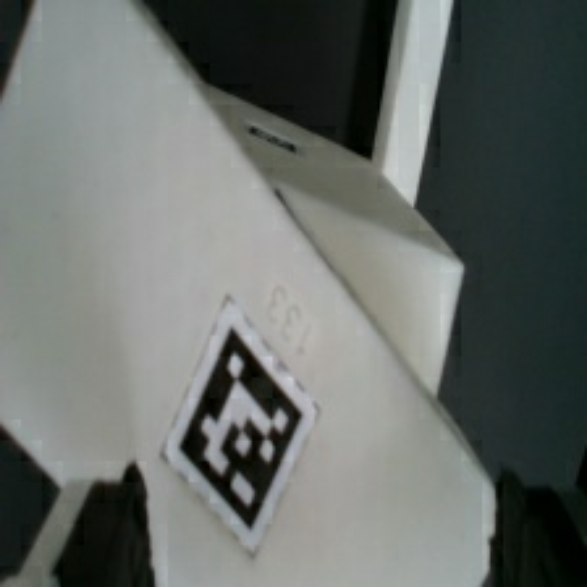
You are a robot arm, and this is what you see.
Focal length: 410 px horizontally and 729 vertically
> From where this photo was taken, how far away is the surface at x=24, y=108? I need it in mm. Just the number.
80
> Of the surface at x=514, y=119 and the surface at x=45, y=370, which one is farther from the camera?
surface at x=514, y=119
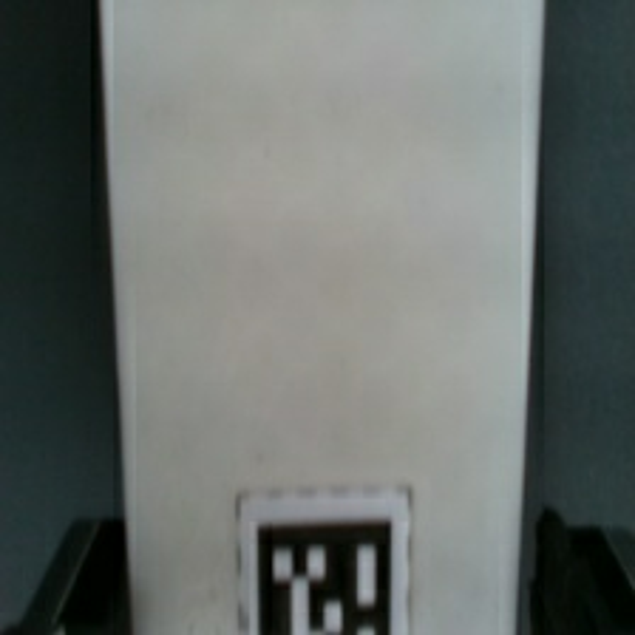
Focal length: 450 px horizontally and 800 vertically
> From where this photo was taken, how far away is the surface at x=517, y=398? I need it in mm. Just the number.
66
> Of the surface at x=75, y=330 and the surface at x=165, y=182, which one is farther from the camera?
surface at x=75, y=330
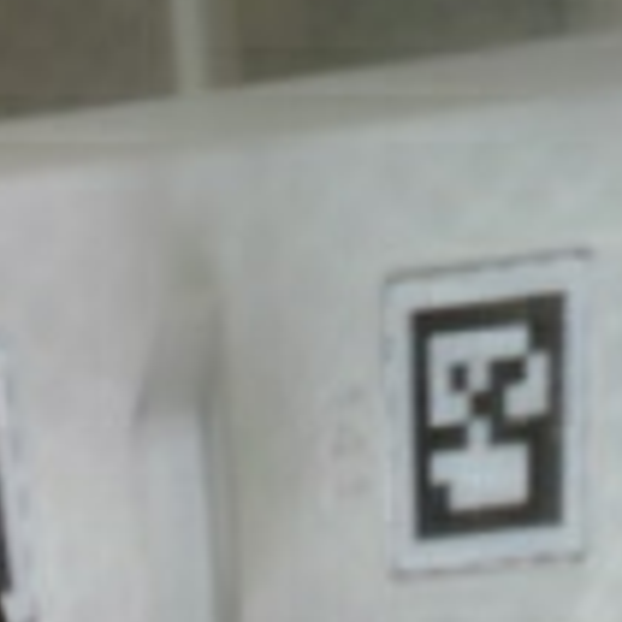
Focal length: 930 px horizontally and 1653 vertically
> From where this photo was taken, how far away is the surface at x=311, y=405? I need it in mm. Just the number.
122
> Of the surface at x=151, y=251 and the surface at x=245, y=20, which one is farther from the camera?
surface at x=245, y=20
